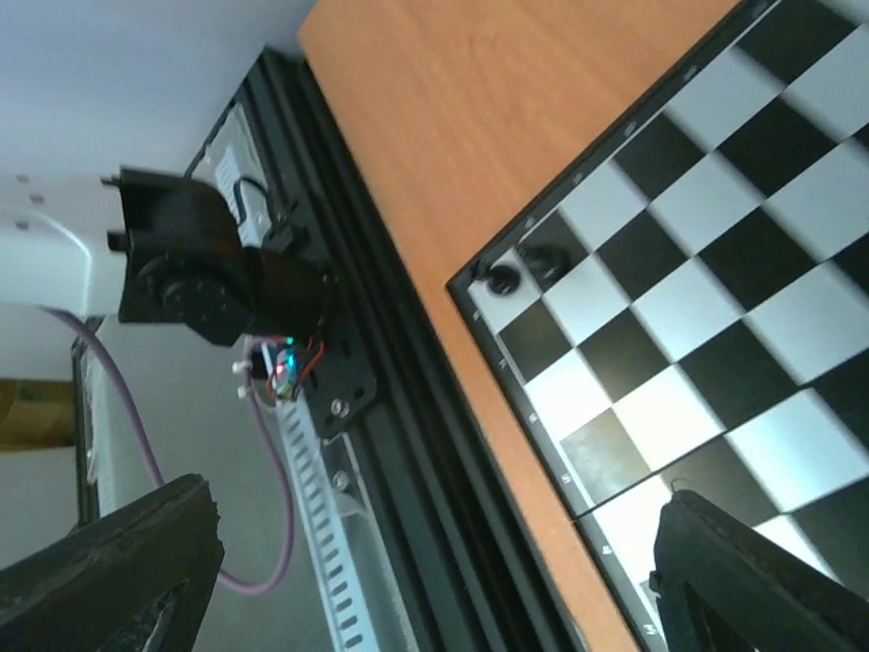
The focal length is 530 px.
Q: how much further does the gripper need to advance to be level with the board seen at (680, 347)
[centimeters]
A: 12.0 centimeters
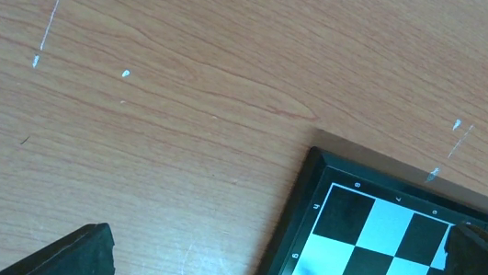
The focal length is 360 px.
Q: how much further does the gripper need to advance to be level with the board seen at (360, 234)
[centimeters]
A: 9.8 centimeters
